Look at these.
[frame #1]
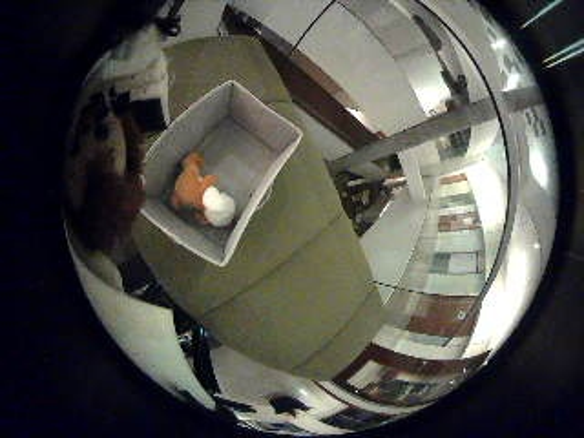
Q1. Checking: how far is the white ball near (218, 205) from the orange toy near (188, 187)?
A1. 0.08 metres

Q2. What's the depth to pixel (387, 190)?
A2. 6.08 metres

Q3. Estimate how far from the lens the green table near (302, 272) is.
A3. 0.45 metres

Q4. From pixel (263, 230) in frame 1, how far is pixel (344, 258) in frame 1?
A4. 0.40 metres

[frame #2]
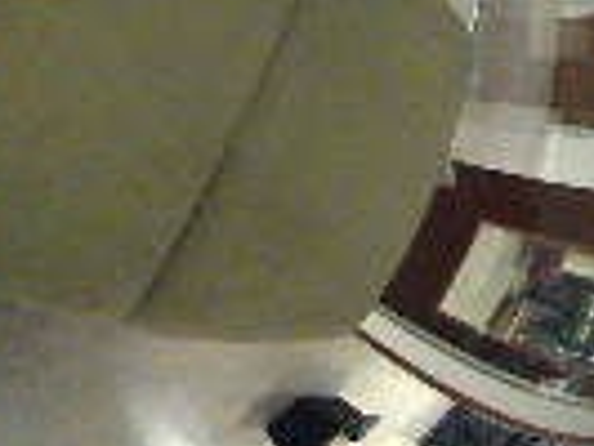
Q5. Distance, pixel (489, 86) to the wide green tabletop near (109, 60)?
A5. 2.28 metres

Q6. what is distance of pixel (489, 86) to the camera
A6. 1.98 metres

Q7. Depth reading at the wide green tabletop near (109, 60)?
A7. 0.27 metres

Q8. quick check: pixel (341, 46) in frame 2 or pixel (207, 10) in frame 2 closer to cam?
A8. pixel (207, 10) in frame 2

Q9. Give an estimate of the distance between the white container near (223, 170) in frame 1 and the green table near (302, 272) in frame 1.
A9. 0.44 metres

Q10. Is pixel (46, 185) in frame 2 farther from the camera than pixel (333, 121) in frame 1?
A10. no

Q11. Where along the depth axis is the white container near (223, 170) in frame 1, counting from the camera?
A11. 0.37 metres

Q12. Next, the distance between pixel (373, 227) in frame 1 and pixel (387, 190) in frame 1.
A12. 2.71 metres

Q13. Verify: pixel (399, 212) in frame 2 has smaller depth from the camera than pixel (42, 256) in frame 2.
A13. no

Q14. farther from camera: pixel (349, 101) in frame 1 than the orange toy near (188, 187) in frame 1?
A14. yes

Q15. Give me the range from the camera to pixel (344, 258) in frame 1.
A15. 0.58 metres

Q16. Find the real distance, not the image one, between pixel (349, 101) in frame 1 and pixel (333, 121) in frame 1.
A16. 0.91 metres

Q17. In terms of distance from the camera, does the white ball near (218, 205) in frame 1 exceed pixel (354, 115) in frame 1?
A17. no

